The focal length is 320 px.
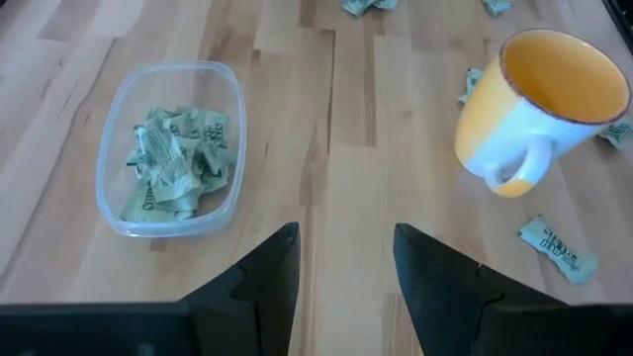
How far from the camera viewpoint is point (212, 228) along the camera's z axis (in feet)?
0.817

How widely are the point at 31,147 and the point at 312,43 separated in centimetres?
27.9

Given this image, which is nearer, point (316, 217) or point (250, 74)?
point (316, 217)

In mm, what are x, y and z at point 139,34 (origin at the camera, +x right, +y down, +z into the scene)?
(-191, -156, 337)

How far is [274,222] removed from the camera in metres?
0.256

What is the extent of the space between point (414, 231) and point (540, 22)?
44.8 cm

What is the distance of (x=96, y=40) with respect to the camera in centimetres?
32.8

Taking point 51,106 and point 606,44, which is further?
point 606,44

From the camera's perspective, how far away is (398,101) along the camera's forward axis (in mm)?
323

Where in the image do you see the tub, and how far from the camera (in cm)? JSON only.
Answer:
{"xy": [178, 163], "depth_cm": 22.6}

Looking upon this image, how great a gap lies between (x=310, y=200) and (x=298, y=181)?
2.0cm

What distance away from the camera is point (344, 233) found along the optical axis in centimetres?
25.6

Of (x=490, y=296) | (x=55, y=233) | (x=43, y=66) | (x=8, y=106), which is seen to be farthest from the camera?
(x=43, y=66)

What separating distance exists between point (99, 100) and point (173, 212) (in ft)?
0.516

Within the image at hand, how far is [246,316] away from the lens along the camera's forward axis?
0.053m

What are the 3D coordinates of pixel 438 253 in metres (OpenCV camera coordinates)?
(0.030, 0.018, 0.080)

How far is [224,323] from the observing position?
0.141 ft

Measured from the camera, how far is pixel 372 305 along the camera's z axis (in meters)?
0.233
